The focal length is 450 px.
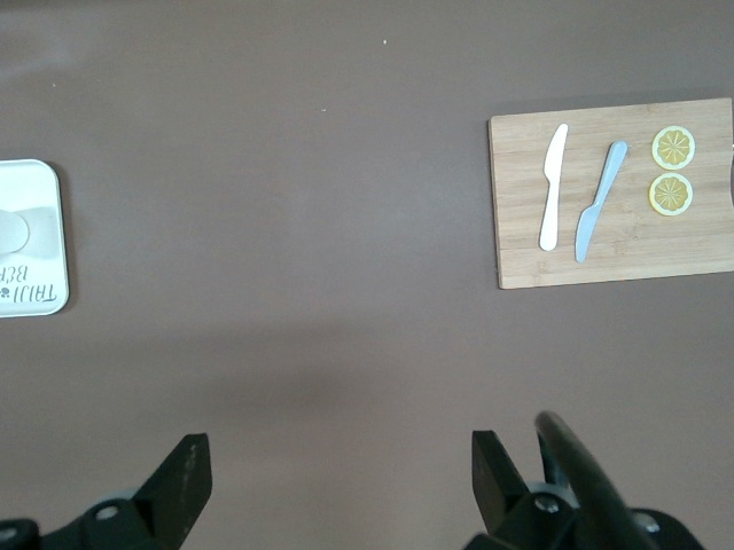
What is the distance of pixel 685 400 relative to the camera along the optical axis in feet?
2.077

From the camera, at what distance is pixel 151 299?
637mm

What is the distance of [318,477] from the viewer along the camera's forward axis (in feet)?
2.121

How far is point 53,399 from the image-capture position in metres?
0.646

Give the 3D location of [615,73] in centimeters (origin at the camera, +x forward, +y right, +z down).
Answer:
(61.3, 34.2, -28.3)

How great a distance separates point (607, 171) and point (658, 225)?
0.105 metres

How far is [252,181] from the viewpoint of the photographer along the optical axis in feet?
2.057

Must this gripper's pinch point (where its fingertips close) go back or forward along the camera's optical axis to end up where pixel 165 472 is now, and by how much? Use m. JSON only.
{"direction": "back", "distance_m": 0.042}

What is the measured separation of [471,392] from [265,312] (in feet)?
1.043

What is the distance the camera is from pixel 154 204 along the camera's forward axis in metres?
0.630

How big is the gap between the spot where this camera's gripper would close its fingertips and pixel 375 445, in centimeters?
51.4

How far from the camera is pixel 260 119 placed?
62.2cm

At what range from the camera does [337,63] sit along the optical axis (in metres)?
0.617

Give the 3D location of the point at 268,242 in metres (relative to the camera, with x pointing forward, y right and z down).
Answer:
(0.631, -0.143, -0.049)

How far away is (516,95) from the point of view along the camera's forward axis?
24.25 inches

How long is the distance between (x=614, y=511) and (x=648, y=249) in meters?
0.626

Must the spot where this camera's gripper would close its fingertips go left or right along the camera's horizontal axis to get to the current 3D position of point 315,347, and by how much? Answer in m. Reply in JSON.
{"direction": "left", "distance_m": 0.066}

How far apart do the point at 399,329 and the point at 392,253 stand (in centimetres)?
10.8

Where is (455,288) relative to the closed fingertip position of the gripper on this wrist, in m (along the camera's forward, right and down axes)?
(0.466, 0.133, -0.044)

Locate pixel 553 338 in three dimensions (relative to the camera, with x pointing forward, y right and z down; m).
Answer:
(0.632, 0.262, 0.088)

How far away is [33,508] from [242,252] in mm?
494

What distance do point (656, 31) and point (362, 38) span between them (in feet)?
1.335
